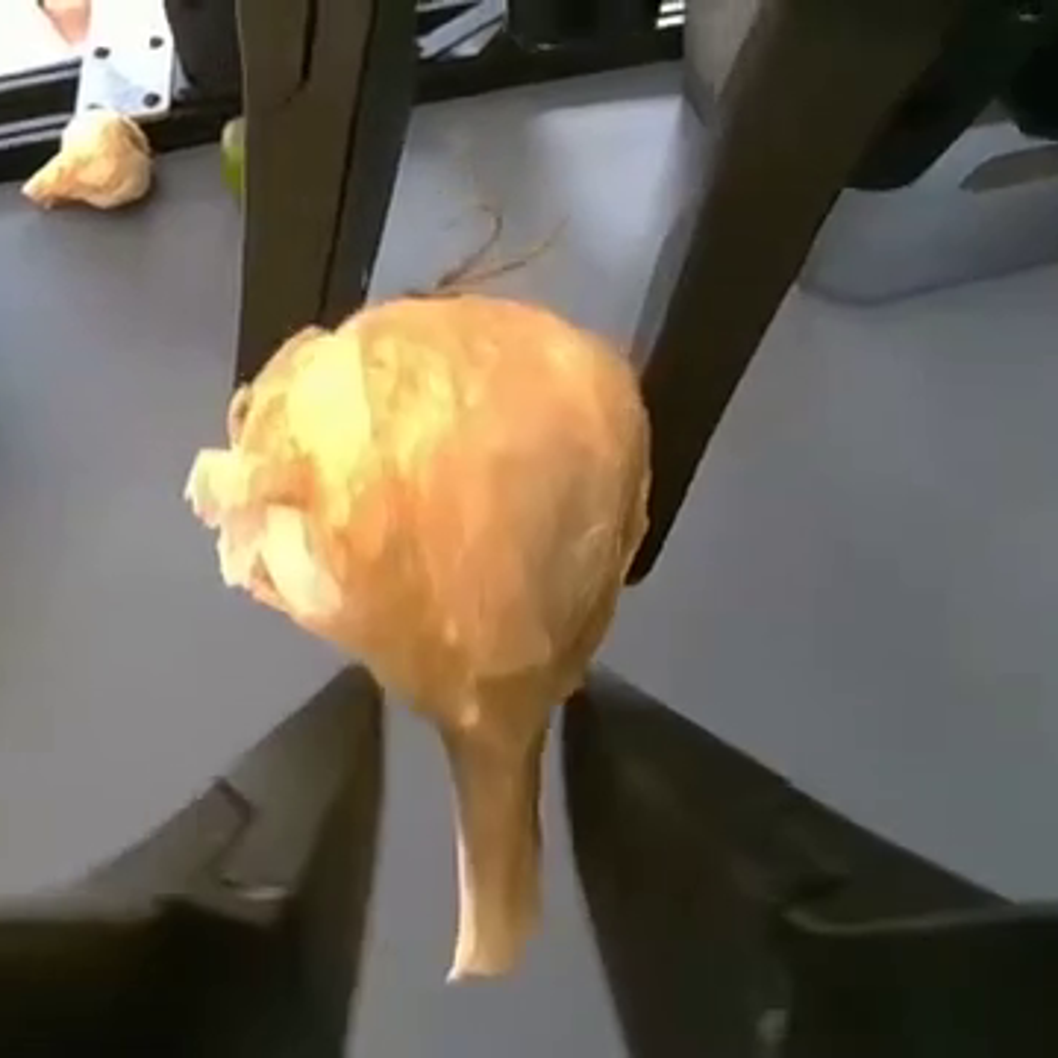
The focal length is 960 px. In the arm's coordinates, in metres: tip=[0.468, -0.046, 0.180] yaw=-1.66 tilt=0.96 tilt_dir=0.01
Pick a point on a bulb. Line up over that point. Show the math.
Bulb: pixel (433, 504)
Spot straight below the gripper: (481, 707)
Offset right in the image ≈ -0.001 m
Offset up in the image ≈ 0.000 m
Image right, in the arm's axes = (cos(yaw), sin(yaw)) = (cos(-1.66), sin(-1.66)) = (-0.089, -0.996)
Image up, in the arm's axes = (-sin(yaw), cos(yaw)) = (0.996, -0.089)
Move = offset right * image right + offset up * image up = -0.001 * (-0.089, -0.996) + 0.000 * (0.996, -0.089) = (0.000, 0.001) m
New position = tip + move = (0.468, -0.046) + (0.000, 0.001) = (0.468, -0.045) m
Length of the move = sqrt(0.000^2 + 0.001^2) = 0.001 m
Lined up to begin with (within 0.02 m)? 0.001 < 0.02, so yes
